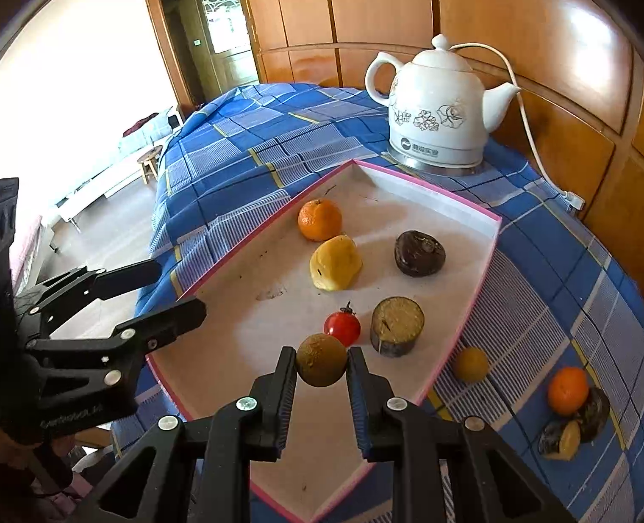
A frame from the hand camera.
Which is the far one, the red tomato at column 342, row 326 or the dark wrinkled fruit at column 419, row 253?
dark wrinkled fruit

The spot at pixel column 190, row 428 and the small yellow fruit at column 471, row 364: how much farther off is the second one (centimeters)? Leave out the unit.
8.2

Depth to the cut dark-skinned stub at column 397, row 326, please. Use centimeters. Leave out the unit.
15.9

